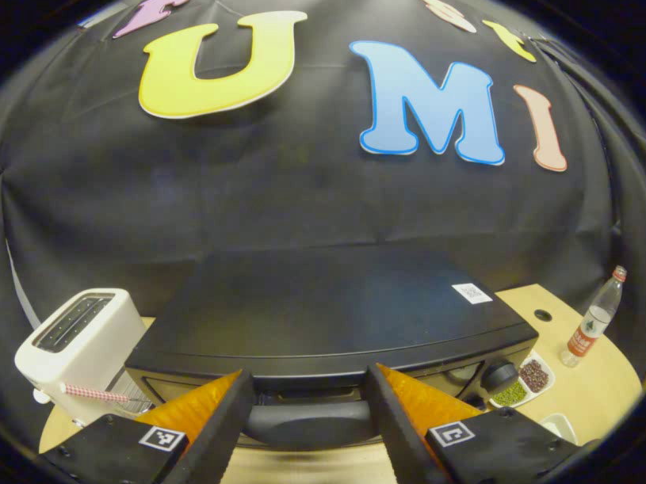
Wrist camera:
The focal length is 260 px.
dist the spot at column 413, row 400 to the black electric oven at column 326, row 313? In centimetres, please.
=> 11.8 centimetres
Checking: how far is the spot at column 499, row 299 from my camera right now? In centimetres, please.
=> 20.6 centimetres
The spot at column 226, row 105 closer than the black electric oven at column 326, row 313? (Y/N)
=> N
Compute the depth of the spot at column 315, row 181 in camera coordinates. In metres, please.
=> 0.405 metres
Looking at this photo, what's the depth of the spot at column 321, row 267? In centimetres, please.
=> 29.0 centimetres
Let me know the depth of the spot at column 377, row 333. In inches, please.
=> 6.7 inches
